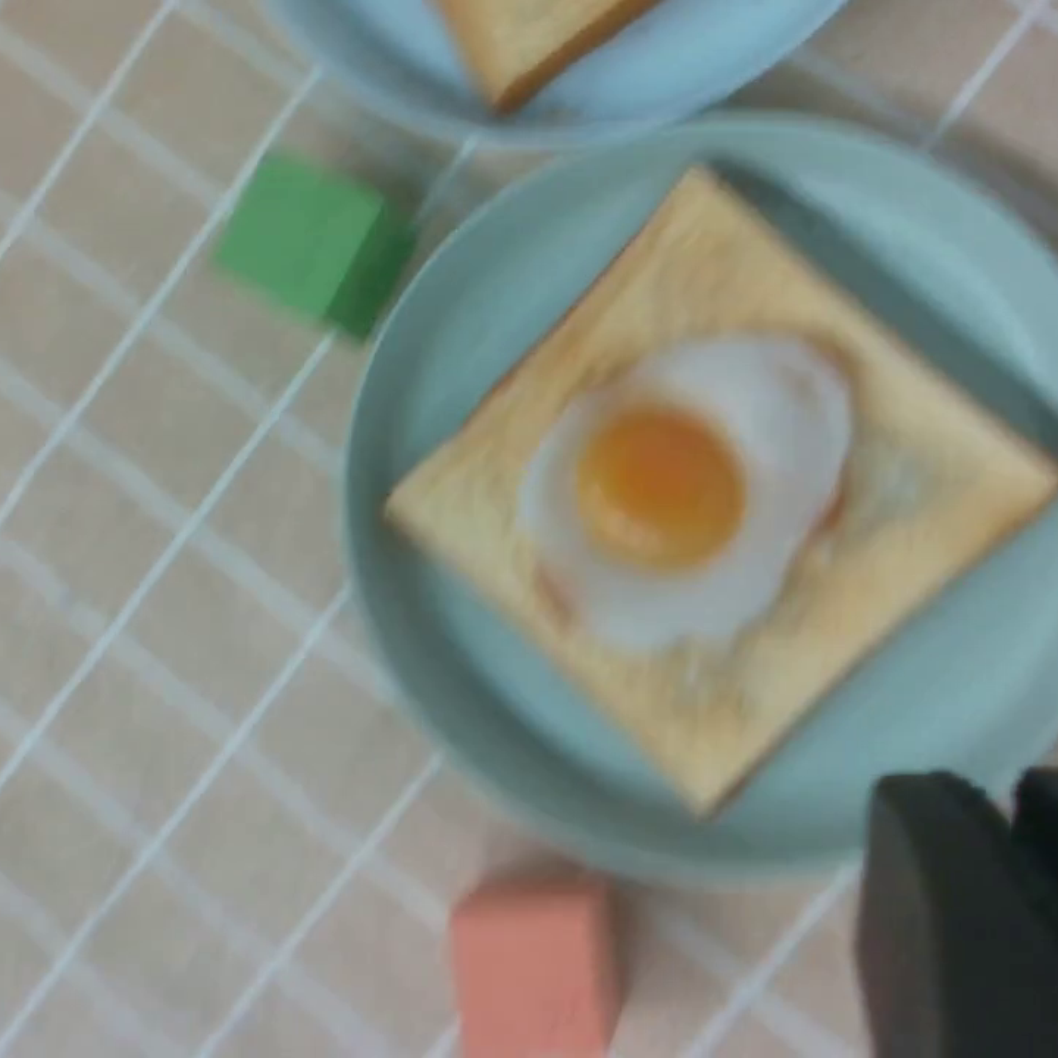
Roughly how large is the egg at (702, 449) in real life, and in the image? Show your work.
Physical size ≈ 8.3 cm
Endpoints: (589, 630), (774, 337)
Size in the image = √((774 − 589)² + (630 − 337)²) = 347 px
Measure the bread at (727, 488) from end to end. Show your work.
Physical size ≈ 11.1 cm
Endpoints: (562, 667), (880, 324)
Size in the image = √((880 − 562)² + (667 − 324)²) = 468 px
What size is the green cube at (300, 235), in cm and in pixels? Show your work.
Physical size ≈ 4.6 cm
Endpoints: (237, 205), (397, 282)
Size in the image = √((397 − 237)² + (282 − 205)²) = 178 px
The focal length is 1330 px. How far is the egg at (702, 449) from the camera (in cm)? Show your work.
Depth = focal length × physical size ÷ size in the image = 1330 × 8.3 ÷ 347 = 31.8 cm
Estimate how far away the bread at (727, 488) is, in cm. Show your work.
Depth = focal length × physical size ÷ size in the image = 1330 × 11.1 ÷ 468 = 31.5 cm
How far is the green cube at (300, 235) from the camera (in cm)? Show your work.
Depth = focal length × physical size ÷ size in the image = 1330 × 4.6 ÷ 178 = 34.4 cm
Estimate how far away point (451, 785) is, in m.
0.35
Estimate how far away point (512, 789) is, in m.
0.33
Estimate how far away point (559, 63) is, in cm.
34.4
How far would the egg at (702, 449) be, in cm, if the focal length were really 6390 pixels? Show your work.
Depth = focal length × physical size ÷ size in the image = 6390 × 8.3 ÷ 347 = 152.8 cm
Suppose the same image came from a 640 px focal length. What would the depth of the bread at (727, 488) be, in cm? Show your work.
Depth = focal length × physical size ÷ size in the image = 640 × 11.1 ÷ 468 = 15.2 cm
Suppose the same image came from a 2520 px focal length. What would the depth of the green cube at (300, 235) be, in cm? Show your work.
Depth = focal length × physical size ÷ size in the image = 2520 × 4.6 ÷ 178 = 65.1 cm
